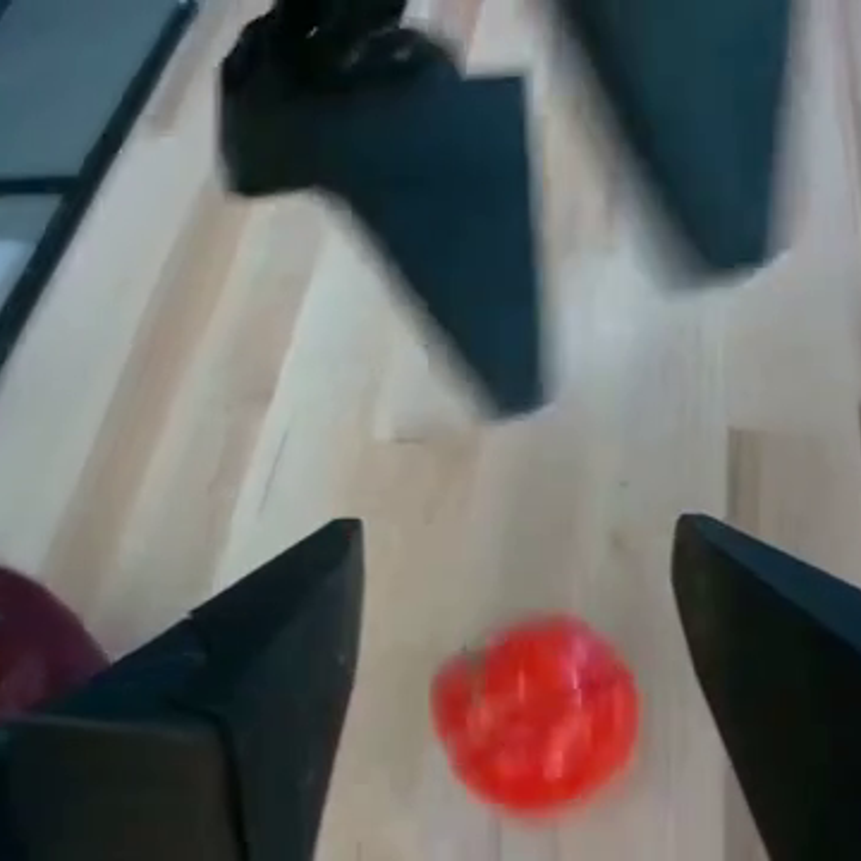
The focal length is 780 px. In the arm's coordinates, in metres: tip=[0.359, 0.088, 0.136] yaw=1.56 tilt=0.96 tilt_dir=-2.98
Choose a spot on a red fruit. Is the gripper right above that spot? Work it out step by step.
Red fruit: pixel (534, 713)
Where the gripper would land: (601, 719)
Error right in the image ≈ -0.015 m
Error up in the image ≈ 0.001 m
Image right, in the arm's axes = (cos(yaw), sin(yaw)) = (cos(1.56), sin(1.56)) = (0.011, 1.000)
Image up, in the arm's axes = (-sin(yaw), cos(yaw)) = (-1.000, 0.011)
Move = error right * image right + error up * image up = -0.015 * (0.011, 1.000) + 0.001 * (-1.000, 0.011) = (-0.001, -0.015) m
Target = tip + move = (0.359, 0.088) + (-0.001, -0.015) = (0.358, 0.073) m
Length of the move = sqrt((-0.001)^2 + (-0.015)^2) = 0.015 m
Lined up (within 0.02 m)? 0.015 < 0.02, so yes
